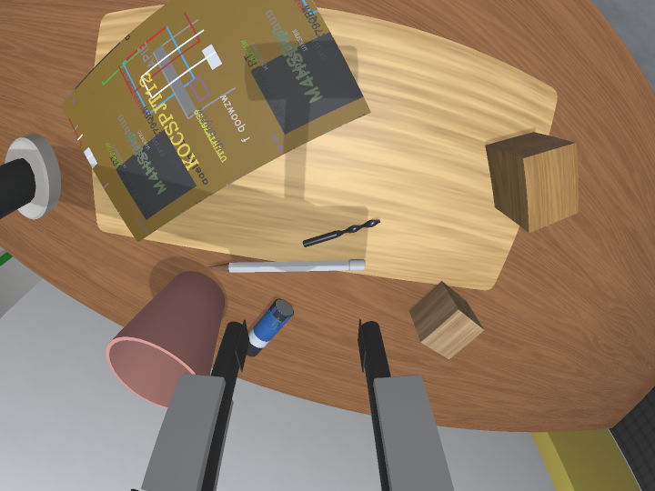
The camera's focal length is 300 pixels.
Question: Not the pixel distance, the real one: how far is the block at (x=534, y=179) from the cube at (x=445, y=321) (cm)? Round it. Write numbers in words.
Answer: Thirteen centimetres.

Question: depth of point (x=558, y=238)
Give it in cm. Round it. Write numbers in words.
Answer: Twenty-five centimetres.

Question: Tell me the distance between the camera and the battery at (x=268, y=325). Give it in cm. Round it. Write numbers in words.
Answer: Twenty-six centimetres.

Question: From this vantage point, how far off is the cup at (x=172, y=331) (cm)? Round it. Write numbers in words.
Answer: Eighteen centimetres.

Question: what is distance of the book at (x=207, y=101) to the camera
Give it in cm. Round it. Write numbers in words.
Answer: Seventeen centimetres.

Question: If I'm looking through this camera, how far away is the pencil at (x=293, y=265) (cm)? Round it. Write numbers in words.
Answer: Twenty-five centimetres.

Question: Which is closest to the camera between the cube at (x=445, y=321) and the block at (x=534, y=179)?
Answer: The block.

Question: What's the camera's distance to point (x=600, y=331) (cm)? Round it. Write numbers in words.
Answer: Thirty-two centimetres.

